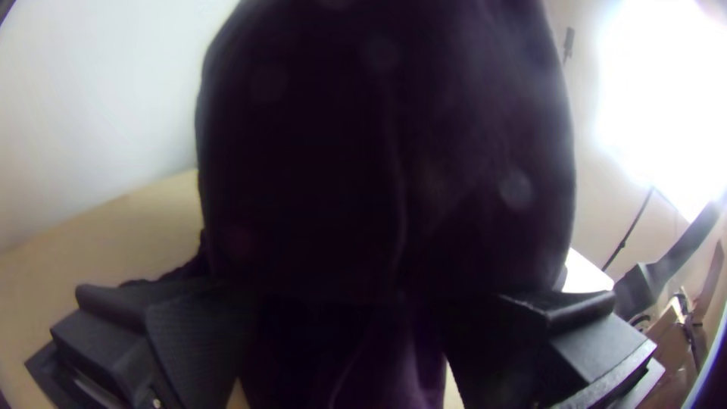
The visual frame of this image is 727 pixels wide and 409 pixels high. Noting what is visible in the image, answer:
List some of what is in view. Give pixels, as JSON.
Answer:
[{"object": "dark cloth", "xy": [387, 167]}]

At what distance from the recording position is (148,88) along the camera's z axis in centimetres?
35.7

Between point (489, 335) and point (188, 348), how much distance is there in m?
0.083

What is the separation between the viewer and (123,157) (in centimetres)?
38.2

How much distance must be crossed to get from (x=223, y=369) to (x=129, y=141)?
53.6cm

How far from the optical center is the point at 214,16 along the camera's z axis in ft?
1.207

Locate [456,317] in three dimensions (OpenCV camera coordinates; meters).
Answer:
(0.039, 0.038, 0.080)

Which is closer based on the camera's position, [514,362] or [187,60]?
[514,362]

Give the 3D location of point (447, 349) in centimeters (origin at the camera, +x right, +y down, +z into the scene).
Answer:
(3.9, 5.3, 8.4)

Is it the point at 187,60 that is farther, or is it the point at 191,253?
the point at 187,60

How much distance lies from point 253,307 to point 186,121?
533mm

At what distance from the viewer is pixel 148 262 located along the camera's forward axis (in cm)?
24.7

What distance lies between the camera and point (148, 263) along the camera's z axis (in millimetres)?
246

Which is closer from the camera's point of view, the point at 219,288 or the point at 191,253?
the point at 219,288

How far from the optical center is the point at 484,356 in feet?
0.204

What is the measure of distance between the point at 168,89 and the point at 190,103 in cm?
6.2

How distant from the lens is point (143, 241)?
26.9cm

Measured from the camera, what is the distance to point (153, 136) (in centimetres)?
41.7
